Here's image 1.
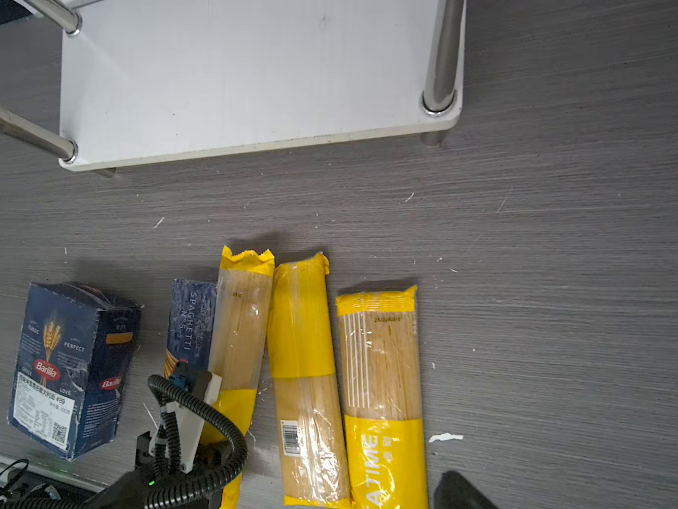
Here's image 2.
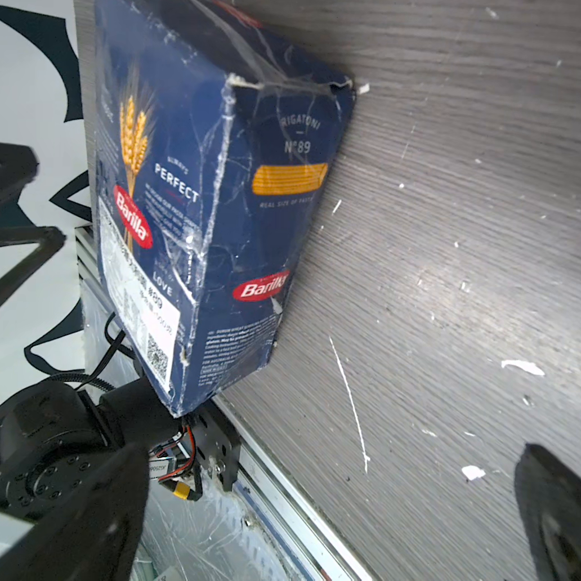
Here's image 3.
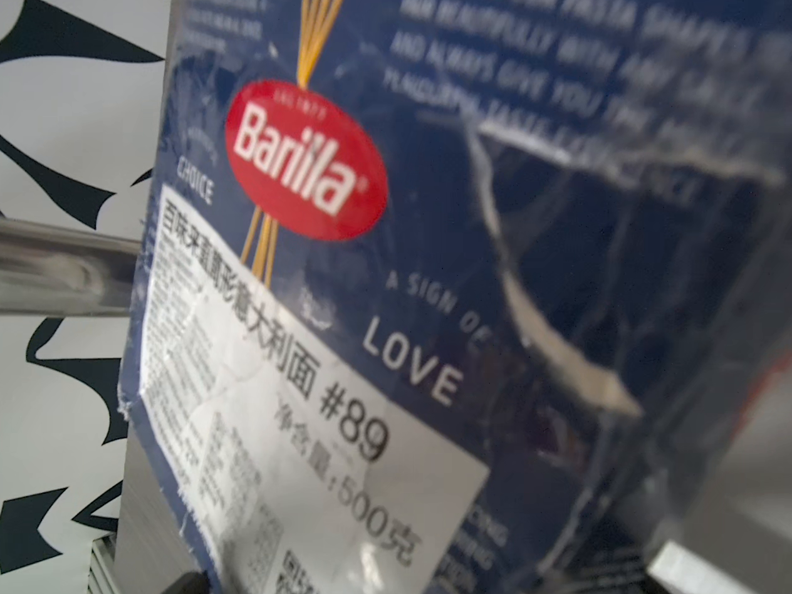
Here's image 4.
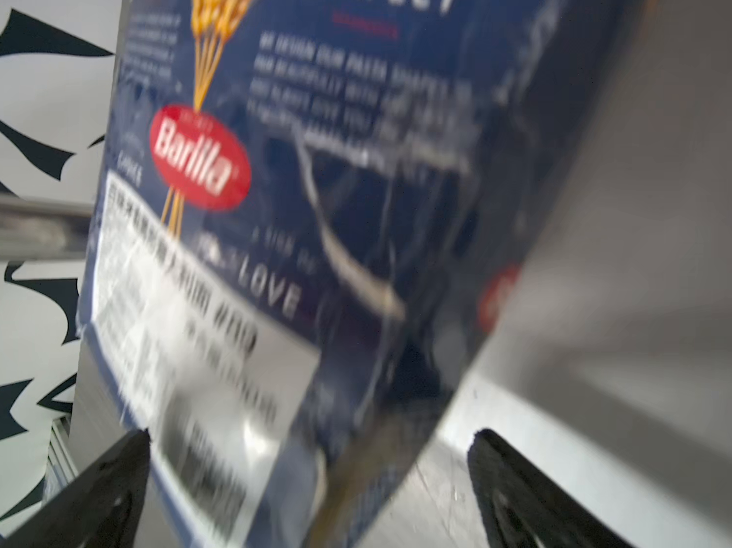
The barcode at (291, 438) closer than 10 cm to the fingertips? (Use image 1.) nope
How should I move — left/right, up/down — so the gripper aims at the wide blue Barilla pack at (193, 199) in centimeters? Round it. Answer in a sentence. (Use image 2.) Adjust 7 cm left and 3 cm up.
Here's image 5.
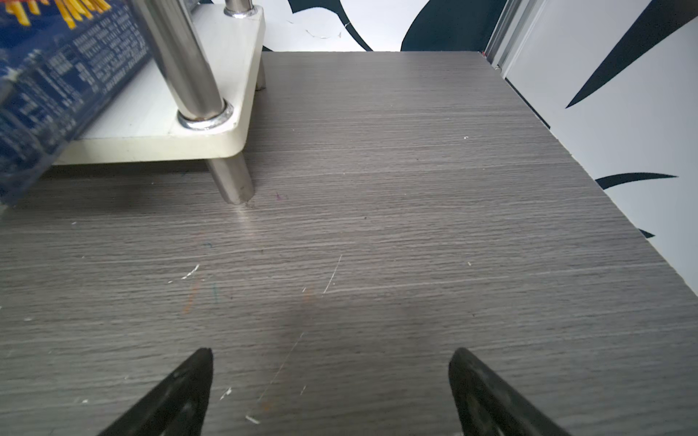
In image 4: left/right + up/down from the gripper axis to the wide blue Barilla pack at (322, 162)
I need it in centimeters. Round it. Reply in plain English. Needs 0 cm right and 8 cm up to point at the wide blue Barilla pack at (322, 162).
